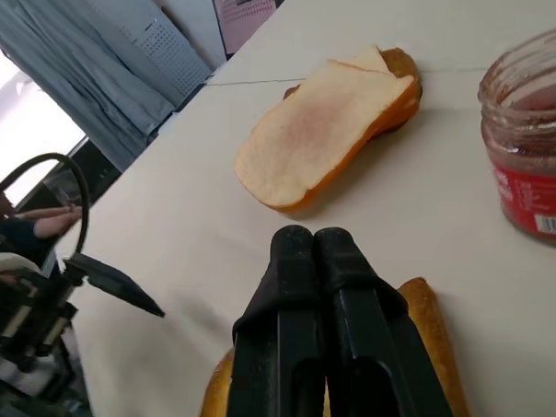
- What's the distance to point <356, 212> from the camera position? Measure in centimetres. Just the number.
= 27
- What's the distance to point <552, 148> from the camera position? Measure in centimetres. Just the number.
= 14
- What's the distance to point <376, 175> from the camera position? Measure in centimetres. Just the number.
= 28
